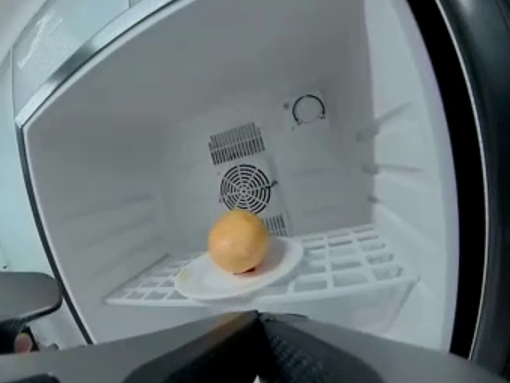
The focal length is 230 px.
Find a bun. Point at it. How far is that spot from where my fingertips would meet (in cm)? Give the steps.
Where the fingertips would meet: at (242, 306), depth ~ 10.7 cm
Bun: at (239, 241), depth ~ 21.8 cm
Forward = object depth - fingertip depth = 21.8 - 10.7 = 11.1 cm
Right of the fingertips ~ -1.0 cm
Down from the fingertips ~ -1.3 cm
Straight-line distance = sqrt(forward**2 + right**2 + down**2) = sqrt(11.1**2 + (-1.0)**2 + (-1.3)**2) = 11.2 cm
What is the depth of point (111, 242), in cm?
28.4
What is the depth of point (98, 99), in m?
0.193
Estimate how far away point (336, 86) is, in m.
0.278
